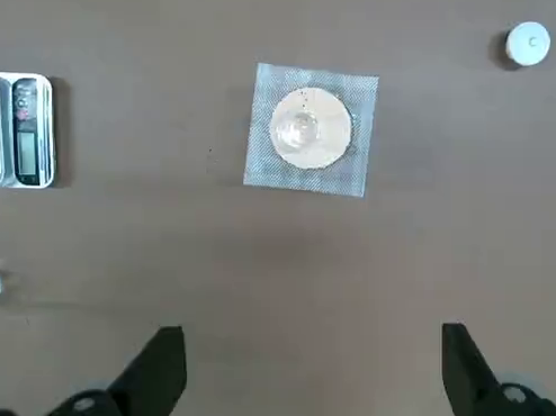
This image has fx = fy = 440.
What's the straight-line gap from fingertip to the gauze square at pixel (343, 178)? Reply in plain English. Distance from the fingertips to the gauze square at pixel (343, 178): 30.6 cm.
Robot, how far forward along the approach axis is the round beige disc at pixel (311, 125) from your fingertips? Use a full sentence. The forward offset of the round beige disc at pixel (311, 125) from the gripper's fingertips along the gripper's axis is 29.7 cm.
How far left/right must the TCP travel to sit in line with the round beige disc at pixel (311, 125)? Use a full sentence. The TCP must translate sideways to align with the round beige disc at pixel (311, 125), by 2.3 cm to the left.
